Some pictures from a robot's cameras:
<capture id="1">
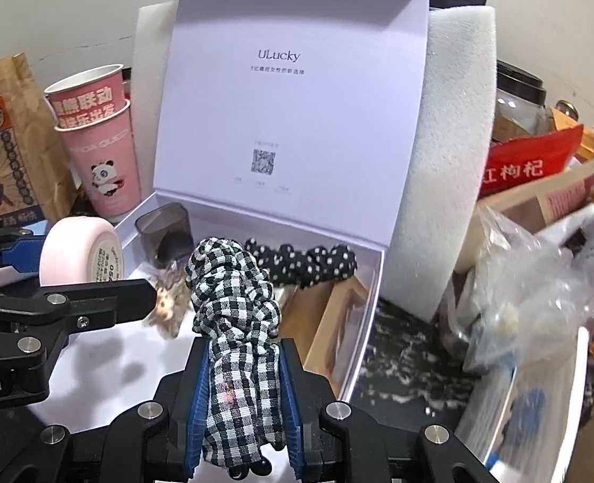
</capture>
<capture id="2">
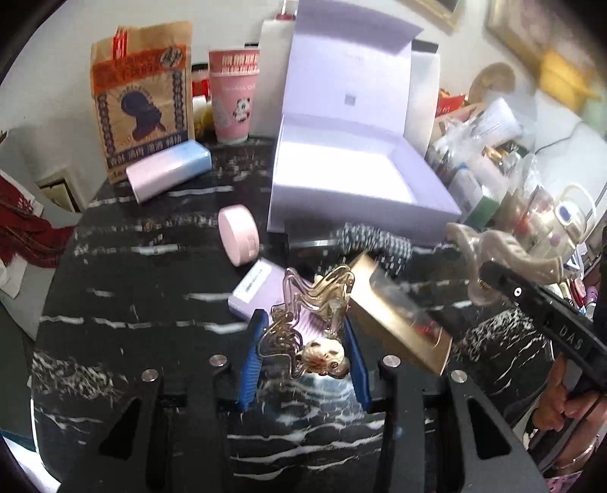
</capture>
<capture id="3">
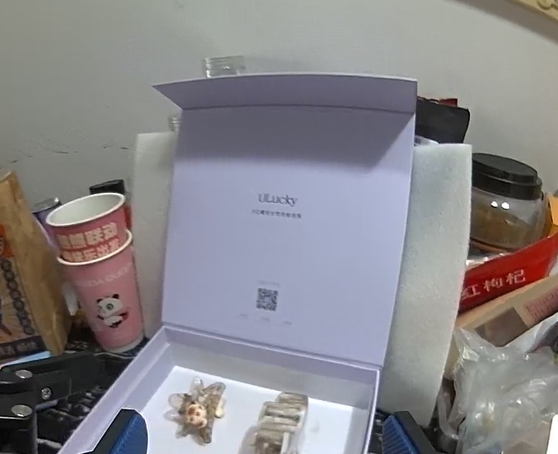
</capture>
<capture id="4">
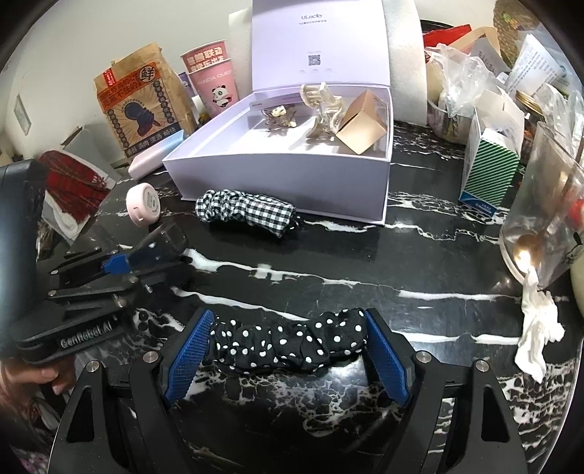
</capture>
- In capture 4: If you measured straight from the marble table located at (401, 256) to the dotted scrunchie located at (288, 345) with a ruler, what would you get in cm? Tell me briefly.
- roughly 11 cm
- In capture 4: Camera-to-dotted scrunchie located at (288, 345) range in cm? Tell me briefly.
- I'd say 10 cm.
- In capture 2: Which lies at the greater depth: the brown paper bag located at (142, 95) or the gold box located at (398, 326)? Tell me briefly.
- The brown paper bag.
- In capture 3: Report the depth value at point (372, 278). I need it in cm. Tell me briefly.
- Depth: 32 cm.
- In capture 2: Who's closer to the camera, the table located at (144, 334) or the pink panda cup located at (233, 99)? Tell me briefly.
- The table is the nearer one.
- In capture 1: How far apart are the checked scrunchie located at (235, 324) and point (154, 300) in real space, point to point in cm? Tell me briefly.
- Somewhere around 5 cm.
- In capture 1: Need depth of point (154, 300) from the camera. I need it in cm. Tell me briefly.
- Somewhere near 13 cm.
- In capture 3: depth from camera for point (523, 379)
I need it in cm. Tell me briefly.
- Roughly 22 cm.
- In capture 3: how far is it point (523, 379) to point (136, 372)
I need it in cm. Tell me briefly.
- Best guess: 34 cm.
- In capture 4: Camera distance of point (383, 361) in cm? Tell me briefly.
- About 8 cm from the camera.
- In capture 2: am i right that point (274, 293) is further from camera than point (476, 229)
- No
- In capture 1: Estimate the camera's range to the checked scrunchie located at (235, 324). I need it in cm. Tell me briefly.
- The checked scrunchie located at (235, 324) sits about 11 cm away.
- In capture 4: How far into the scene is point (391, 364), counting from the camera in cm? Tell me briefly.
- Looks like 7 cm.
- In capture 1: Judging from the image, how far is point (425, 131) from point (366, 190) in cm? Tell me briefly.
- Around 7 cm.
